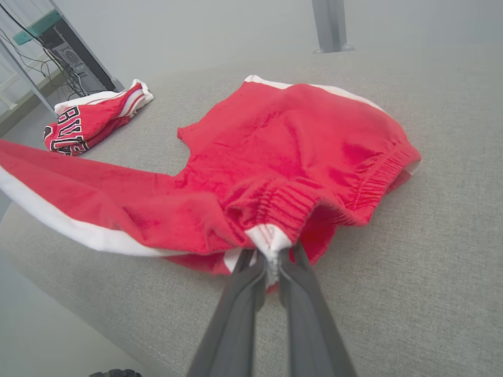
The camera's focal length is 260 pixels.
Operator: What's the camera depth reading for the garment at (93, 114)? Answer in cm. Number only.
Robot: 43.2
